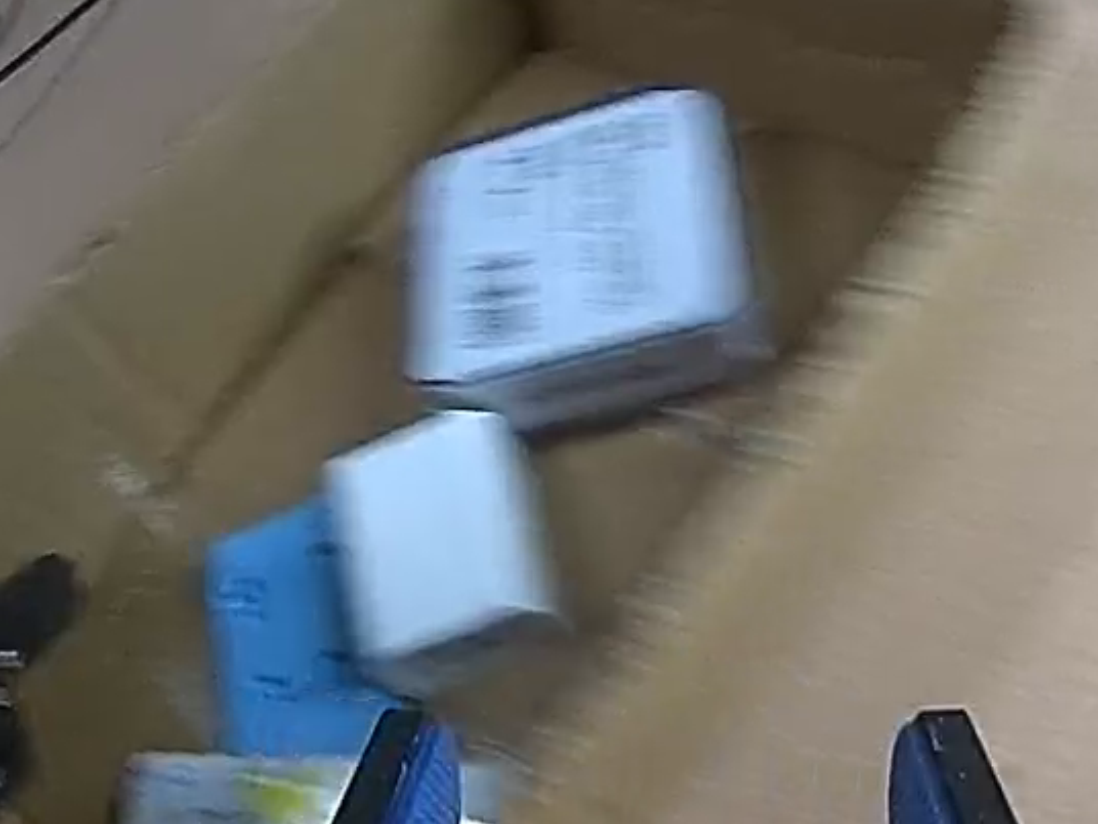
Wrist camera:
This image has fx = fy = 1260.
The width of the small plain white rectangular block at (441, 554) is 0.041 metres.
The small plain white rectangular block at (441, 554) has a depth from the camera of 0.241 metres.
